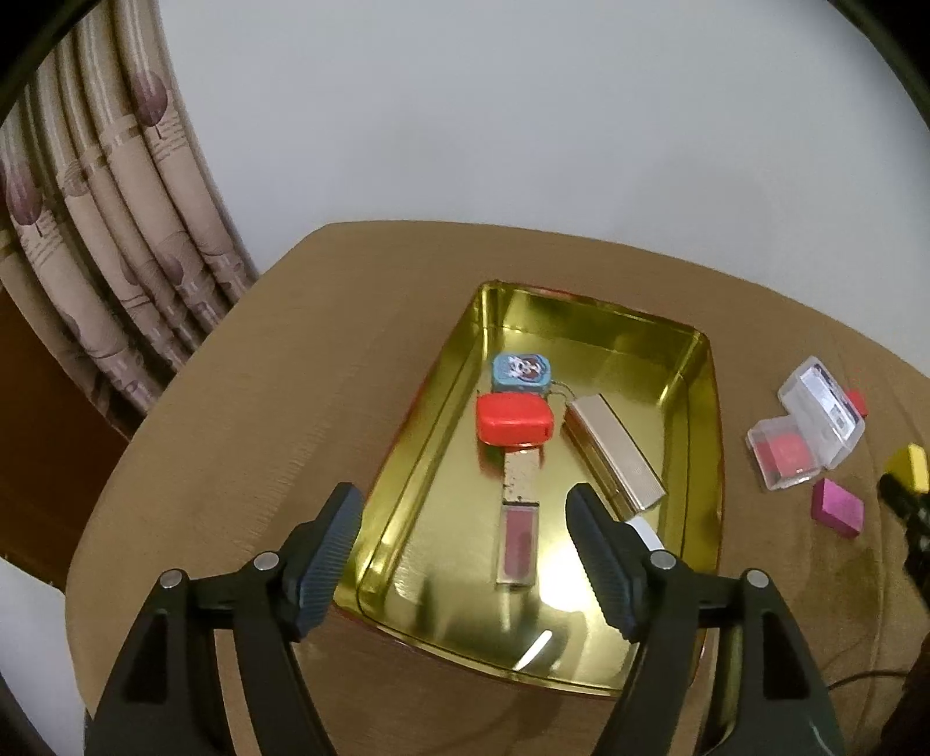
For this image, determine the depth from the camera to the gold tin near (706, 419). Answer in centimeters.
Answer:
I'd estimate 18.6 centimeters.
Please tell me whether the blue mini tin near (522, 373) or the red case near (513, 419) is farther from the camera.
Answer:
Looks like the blue mini tin.
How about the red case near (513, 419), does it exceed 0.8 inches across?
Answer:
Yes
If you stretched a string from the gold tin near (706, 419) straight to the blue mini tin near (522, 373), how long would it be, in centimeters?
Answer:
Around 12.7 centimeters, point to point.
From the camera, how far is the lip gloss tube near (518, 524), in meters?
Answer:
Around 0.178 meters.
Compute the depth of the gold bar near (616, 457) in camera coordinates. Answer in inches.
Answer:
Around 7.7 inches.
